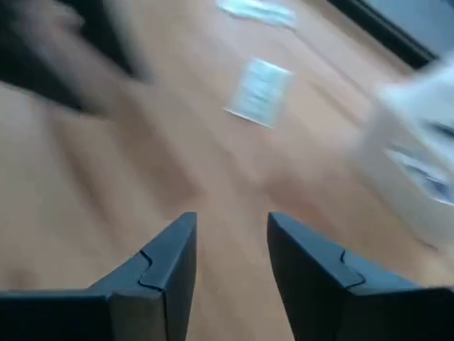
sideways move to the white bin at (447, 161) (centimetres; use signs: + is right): +15
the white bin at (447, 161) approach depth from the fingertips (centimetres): 10
